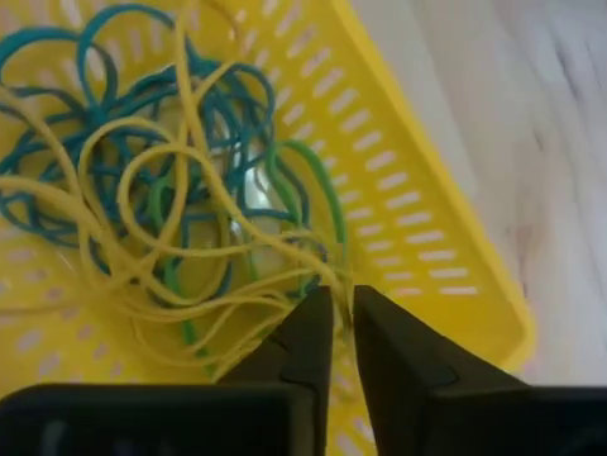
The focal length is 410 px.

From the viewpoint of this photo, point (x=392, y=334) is 76 mm away.
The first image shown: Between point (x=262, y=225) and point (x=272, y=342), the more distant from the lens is point (x=262, y=225).
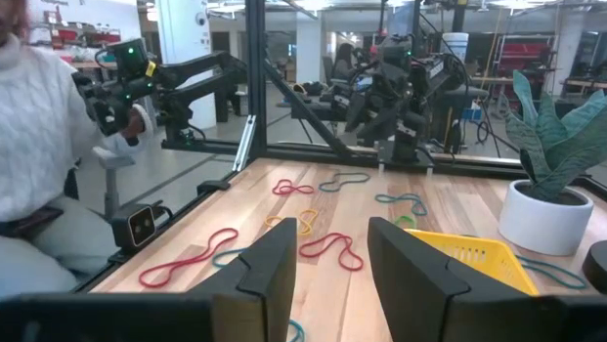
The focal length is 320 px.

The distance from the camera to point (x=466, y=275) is 65 mm.
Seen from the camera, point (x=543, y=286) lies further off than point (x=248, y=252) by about 287 mm.
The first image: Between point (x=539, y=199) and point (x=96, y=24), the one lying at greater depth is point (x=539, y=199).
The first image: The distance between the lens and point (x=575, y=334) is 203 mm.
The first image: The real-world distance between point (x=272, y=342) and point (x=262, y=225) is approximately 79 mm.
